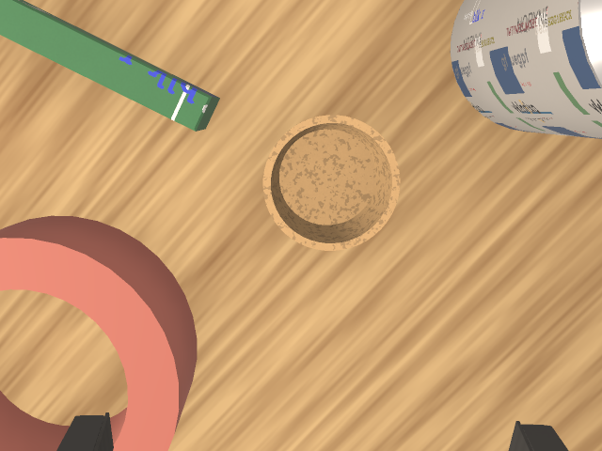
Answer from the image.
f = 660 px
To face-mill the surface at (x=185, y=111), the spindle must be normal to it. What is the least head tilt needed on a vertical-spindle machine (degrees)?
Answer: about 0°
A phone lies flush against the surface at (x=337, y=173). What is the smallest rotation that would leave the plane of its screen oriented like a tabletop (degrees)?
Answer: about 0°
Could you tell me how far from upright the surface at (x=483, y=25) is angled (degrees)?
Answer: about 0°
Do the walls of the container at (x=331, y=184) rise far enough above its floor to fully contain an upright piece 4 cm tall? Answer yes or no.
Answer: no
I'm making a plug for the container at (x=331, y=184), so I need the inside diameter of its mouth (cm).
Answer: about 4 cm
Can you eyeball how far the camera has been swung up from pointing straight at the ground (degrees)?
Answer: about 10°
